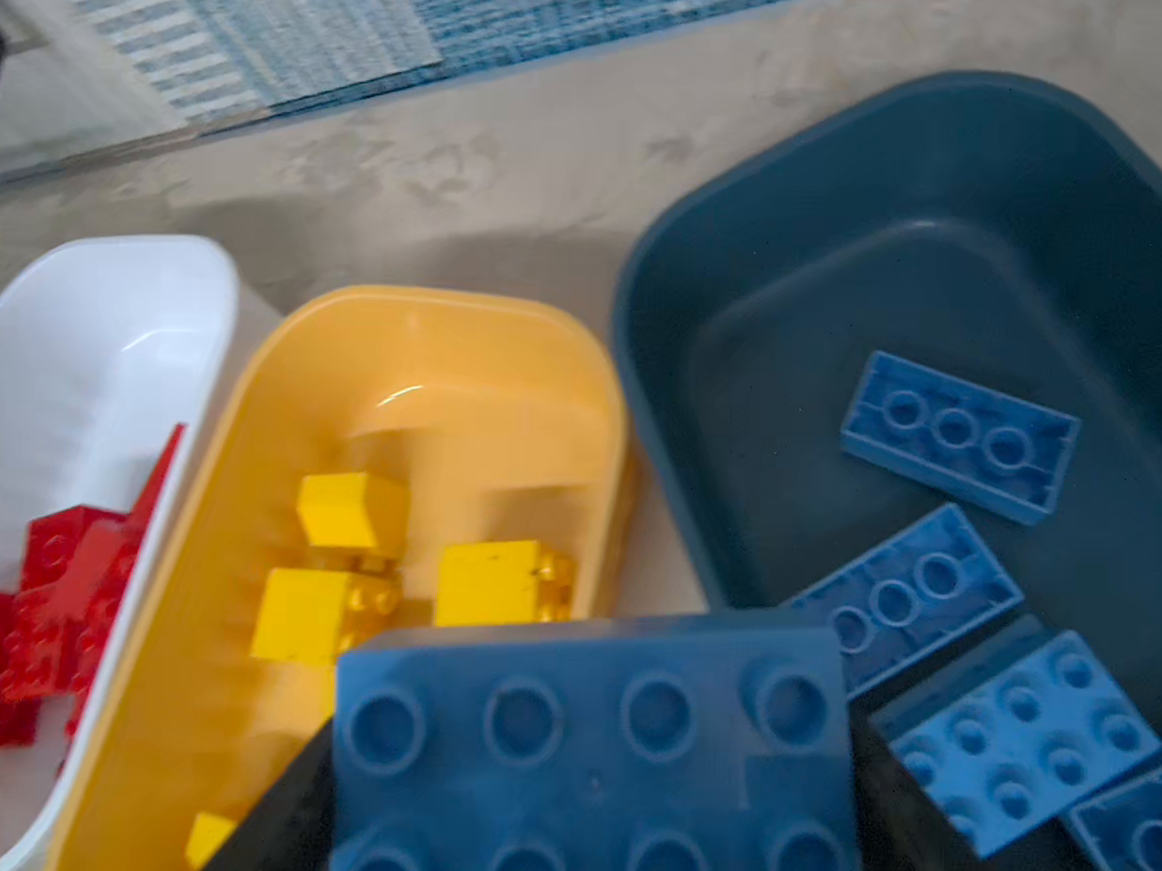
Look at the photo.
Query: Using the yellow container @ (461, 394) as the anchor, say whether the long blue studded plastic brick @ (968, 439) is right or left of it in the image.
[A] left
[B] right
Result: B
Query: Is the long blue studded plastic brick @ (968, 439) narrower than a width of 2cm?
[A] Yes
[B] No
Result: B
